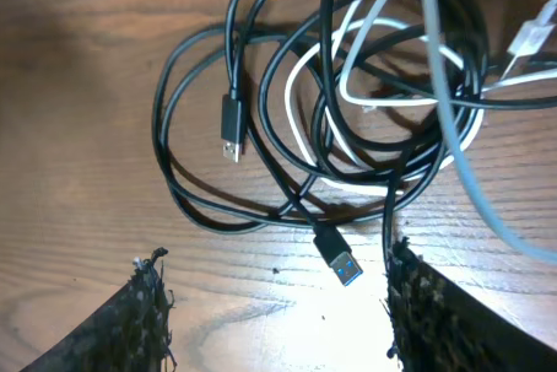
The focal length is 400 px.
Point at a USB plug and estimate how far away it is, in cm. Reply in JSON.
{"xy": [233, 109], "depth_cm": 23.0}
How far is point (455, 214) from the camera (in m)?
0.200
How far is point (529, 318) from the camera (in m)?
0.193
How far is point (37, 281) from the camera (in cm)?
33.7
